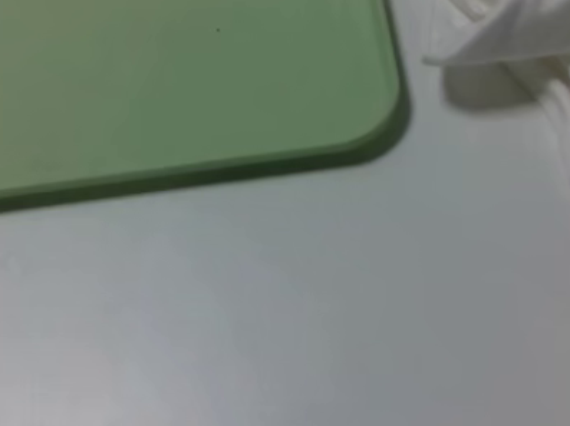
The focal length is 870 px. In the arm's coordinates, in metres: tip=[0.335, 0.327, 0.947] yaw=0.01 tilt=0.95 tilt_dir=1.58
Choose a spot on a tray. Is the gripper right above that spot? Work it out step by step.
Tray: pixel (129, 6)
Where the gripper would land: below the image
Error right in the image ≈ -0.074 m
Error up in the image ≈ 0.235 m
Image right, in the arm's axes = (cos(yaw), sin(yaw)) = (cos(0.01), sin(0.01)) = (1.000, 0.010)
Image up, in the arm's axes = (-sin(yaw), cos(yaw)) = (-0.010, 1.000)
Move = error right * image right + error up * image up = -0.074 * (1.000, 0.010) + 0.235 * (-0.010, 1.000) = (-0.076, 0.234) m
New position = tip + move = (0.335, 0.327) + (-0.076, 0.234) = (0.259, 0.561) m
Distance to move = sqrt((-0.076)^2 + 0.234^2) = 0.246 m
Lined up (within 0.02 m)? 0.246 >= 0.02, so no
